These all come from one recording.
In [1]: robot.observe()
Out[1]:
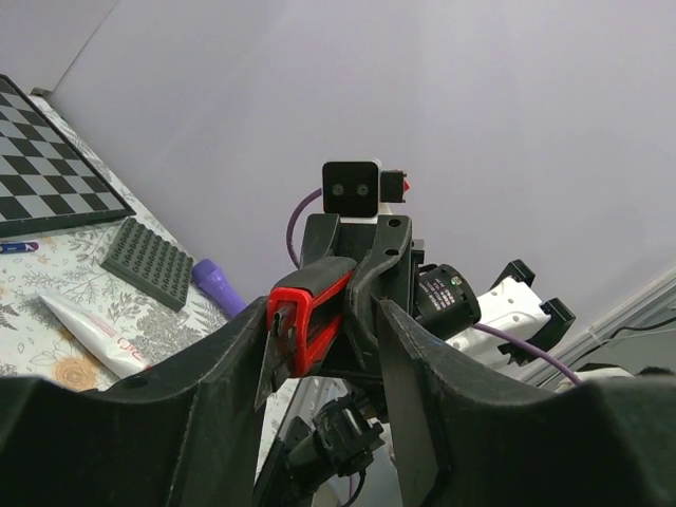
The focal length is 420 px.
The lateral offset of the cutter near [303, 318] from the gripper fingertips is 0.6 centimeters to the left.
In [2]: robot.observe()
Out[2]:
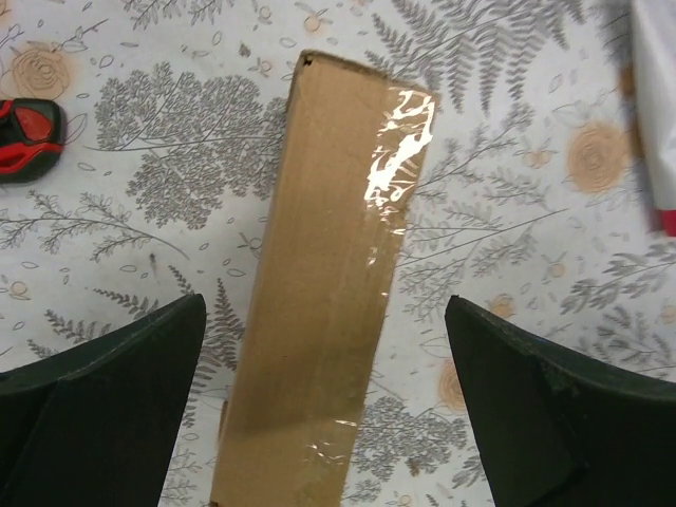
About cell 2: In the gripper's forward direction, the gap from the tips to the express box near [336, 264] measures 1.5 centimeters.
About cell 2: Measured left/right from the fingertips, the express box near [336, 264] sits 0.4 centimeters to the right.
